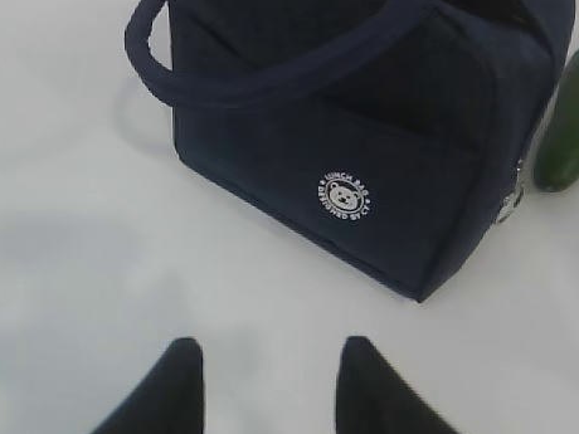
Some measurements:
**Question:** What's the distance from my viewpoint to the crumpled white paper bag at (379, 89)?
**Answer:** not in this picture

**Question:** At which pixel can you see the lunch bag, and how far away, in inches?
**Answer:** (371, 102), 12.2 inches

